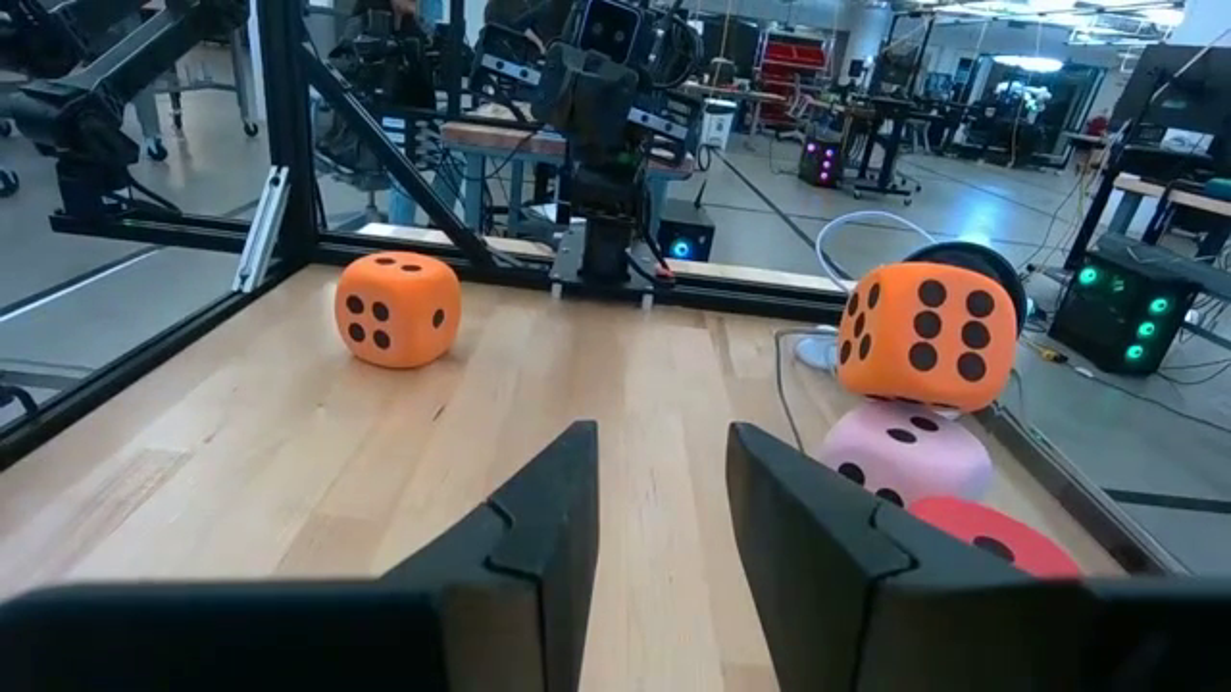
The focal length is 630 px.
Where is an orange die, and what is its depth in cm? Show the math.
Location: (399, 289)
Edge pixels: (335, 310), (460, 310)
Size in the image = 460 - 335 = 125 px
Actual size ≈ 10.2 cm
Distance = focal length · actual size / size in the image = 630 · 10.2 / 125 = 51.4 cm
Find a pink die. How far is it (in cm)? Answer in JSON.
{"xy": [895, 448], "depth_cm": 35.3}
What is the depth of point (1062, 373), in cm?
279.1
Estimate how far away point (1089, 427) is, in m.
2.336
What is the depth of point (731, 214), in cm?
414.4
